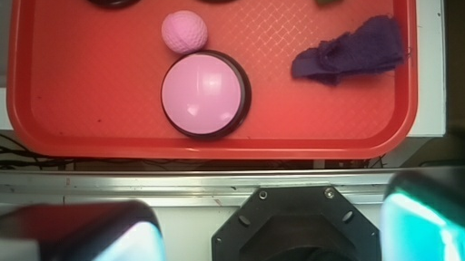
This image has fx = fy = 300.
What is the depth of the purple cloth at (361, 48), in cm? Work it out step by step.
Actual span ≈ 10.3 cm
Edge pixels: (292, 68), (400, 38)
Span in the image = √((400 − 292)² + (68 − 38)²) = 112 px
Depth = focal length × actual span / span in the image = 300 × 10.3 / 112 = 27.6 cm
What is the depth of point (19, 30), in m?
0.284
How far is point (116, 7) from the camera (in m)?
0.298
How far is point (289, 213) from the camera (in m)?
0.261
